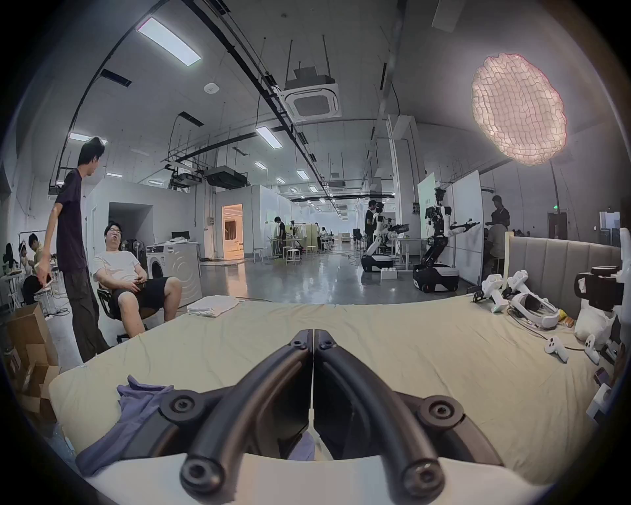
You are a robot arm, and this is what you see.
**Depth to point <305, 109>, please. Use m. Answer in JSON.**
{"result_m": 2.78}

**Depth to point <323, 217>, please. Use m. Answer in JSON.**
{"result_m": 7.36}

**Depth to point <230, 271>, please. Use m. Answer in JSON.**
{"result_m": 4.87}

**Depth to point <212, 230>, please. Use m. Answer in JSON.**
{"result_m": 6.81}

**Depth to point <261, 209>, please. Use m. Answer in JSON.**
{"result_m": 6.58}

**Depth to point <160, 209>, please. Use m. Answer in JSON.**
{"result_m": 4.90}

